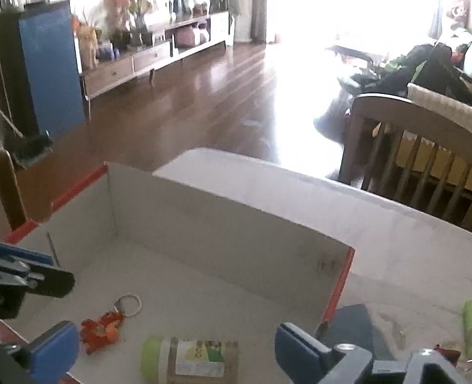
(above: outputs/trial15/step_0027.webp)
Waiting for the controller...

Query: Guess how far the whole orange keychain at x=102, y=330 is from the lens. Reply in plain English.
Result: It's roughly 0.33 m from the lens.
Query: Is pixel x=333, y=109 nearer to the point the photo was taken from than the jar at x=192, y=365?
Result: no
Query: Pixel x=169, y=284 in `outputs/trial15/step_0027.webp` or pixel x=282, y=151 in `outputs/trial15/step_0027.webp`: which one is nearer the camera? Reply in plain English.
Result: Looks like pixel x=169, y=284 in `outputs/trial15/step_0027.webp`.
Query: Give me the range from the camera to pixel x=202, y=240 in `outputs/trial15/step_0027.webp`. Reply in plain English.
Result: The camera is 0.40 m from pixel x=202, y=240 in `outputs/trial15/step_0027.webp`.
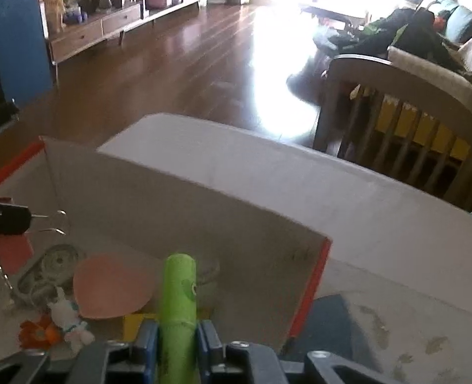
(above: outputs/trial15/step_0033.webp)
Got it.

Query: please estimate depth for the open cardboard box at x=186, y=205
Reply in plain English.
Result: It's 0.31 m away.
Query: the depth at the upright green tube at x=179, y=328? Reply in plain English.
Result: 0.13 m or so.
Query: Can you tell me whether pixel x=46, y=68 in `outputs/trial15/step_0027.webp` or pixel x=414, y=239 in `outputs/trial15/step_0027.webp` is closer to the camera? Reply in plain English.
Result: That's pixel x=414, y=239 in `outputs/trial15/step_0027.webp`.
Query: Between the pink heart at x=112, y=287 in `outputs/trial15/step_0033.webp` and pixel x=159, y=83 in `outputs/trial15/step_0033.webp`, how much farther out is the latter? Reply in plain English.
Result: By about 2.11 m.
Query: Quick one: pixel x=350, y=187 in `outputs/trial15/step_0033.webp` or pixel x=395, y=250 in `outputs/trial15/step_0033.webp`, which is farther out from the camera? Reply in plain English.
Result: It would be pixel x=350, y=187 in `outputs/trial15/step_0033.webp`.
